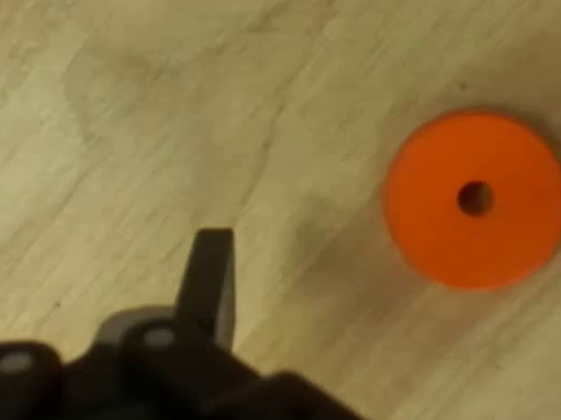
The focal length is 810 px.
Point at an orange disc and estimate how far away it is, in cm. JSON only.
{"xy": [477, 188], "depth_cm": 16.6}
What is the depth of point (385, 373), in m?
0.180
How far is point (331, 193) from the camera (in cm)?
17.7
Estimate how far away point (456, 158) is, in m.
0.162
